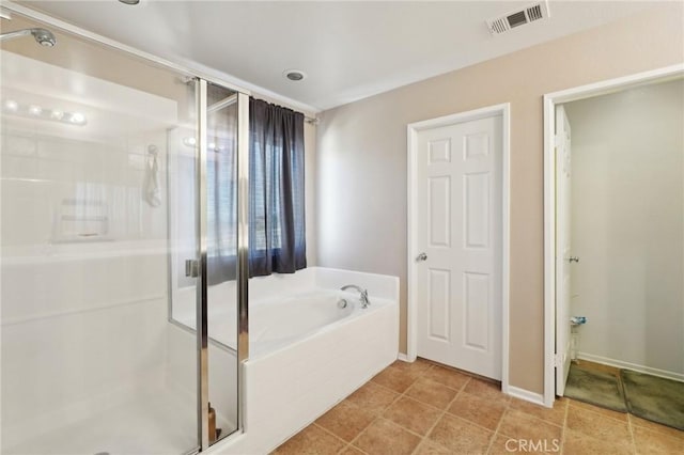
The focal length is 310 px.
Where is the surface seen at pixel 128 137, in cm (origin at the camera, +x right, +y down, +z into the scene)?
(-141, -60, 205)

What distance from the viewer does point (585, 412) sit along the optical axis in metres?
1.98

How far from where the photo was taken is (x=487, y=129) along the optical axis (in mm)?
2365

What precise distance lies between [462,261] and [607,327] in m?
1.42

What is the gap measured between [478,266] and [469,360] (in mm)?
767

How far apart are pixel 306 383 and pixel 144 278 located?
4.31 ft

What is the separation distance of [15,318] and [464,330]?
2904mm

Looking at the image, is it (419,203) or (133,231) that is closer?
(133,231)

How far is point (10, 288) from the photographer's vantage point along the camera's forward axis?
1.65m

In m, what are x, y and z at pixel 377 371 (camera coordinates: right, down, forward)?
(0.29, 1.16, 2.51)

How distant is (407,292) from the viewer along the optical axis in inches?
107

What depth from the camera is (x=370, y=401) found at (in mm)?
2146

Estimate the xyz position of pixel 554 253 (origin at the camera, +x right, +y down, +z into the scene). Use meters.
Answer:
(1.41, 0.17, 2.06)

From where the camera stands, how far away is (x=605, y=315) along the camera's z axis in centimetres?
265

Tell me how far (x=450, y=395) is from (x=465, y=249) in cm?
109

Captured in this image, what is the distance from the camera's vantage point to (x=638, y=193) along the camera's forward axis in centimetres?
249

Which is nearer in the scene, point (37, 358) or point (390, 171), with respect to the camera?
point (37, 358)

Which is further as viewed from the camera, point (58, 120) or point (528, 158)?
point (528, 158)

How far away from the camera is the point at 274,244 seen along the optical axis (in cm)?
288

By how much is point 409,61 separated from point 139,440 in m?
2.96

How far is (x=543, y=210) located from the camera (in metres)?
2.07
